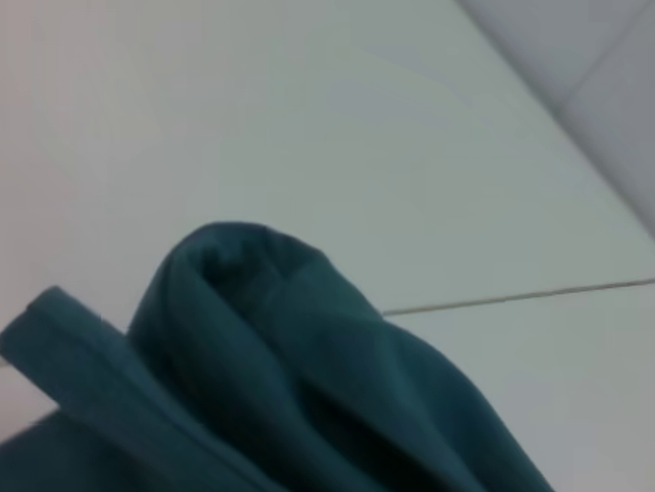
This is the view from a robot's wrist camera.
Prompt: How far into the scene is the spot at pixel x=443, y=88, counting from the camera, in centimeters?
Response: Maybe 76.5 centimeters.

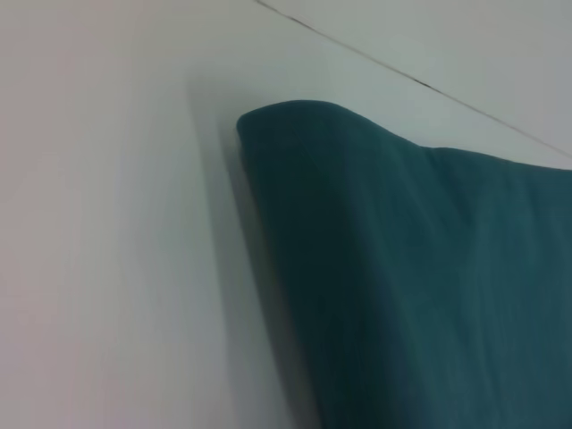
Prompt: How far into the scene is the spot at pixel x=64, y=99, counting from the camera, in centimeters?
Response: Maybe 19.6 centimeters.

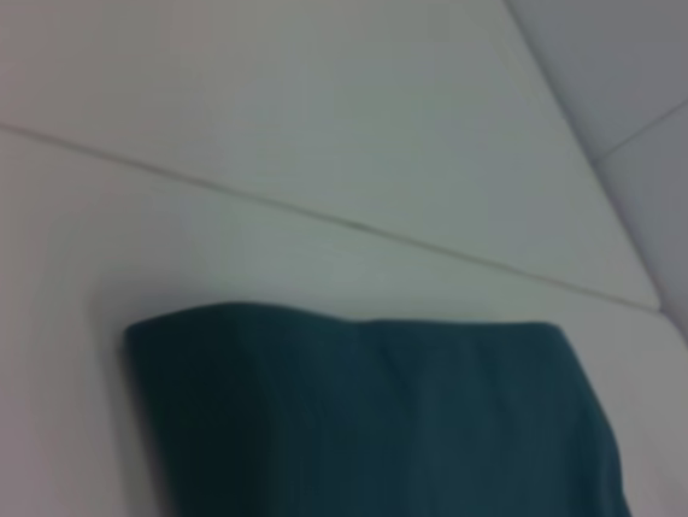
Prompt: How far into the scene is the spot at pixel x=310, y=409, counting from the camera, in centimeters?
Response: Maybe 27.3 centimeters.

